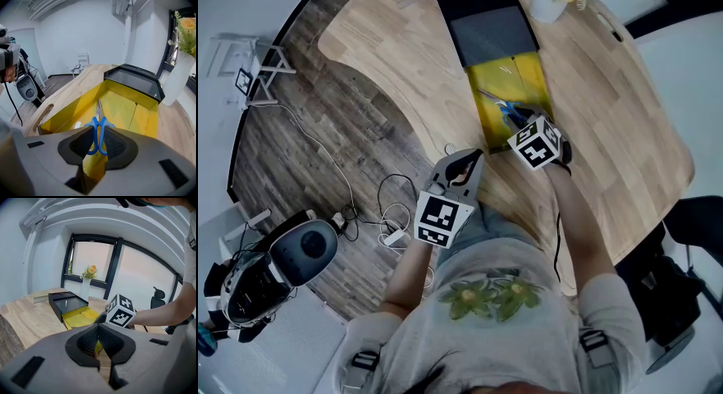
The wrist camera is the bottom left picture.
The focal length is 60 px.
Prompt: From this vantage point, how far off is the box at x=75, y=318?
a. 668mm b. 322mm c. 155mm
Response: b

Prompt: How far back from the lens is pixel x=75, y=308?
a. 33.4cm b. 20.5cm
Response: a

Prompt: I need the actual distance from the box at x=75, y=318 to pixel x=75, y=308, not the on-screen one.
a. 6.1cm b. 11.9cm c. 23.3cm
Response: a

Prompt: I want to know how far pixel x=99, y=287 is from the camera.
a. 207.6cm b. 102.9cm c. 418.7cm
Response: b

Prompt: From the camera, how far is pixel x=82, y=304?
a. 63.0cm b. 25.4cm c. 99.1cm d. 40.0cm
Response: d

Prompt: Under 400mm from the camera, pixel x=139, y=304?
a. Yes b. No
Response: b

